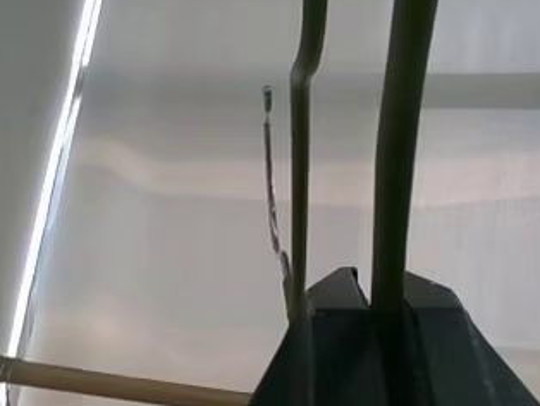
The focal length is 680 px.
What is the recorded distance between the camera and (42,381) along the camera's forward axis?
0.728 meters

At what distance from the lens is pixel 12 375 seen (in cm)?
73.2

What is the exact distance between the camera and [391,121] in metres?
0.072

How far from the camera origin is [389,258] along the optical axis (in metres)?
0.078

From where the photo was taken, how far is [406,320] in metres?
0.074

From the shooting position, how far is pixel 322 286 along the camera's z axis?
8.4cm

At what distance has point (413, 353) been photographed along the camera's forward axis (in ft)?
0.229

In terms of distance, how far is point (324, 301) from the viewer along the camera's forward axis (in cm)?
8.0

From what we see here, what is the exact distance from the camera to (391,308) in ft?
0.251
